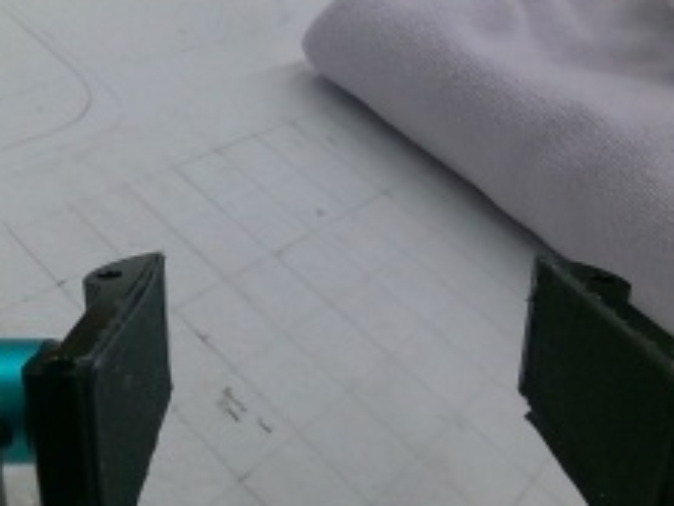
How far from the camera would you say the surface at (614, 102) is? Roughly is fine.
Around 22 centimeters.
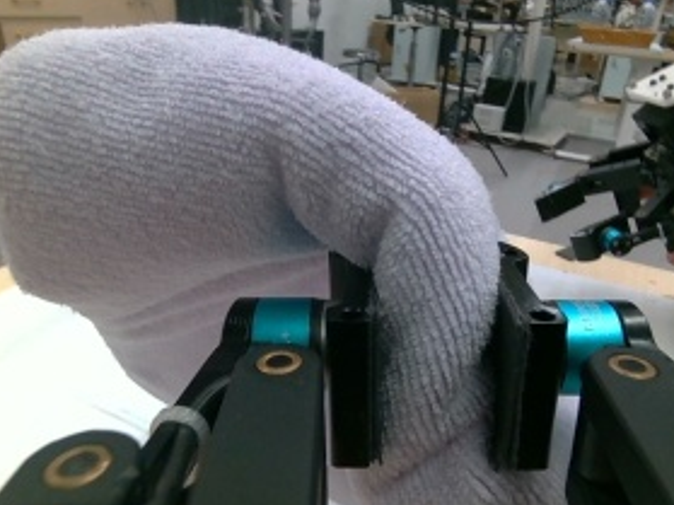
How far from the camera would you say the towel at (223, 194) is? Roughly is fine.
Around 9 centimeters.
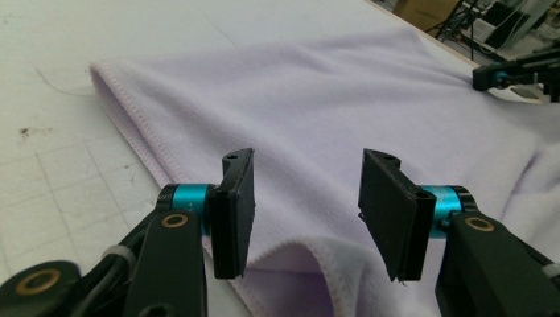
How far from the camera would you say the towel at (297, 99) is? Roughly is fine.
Around 23 centimeters.
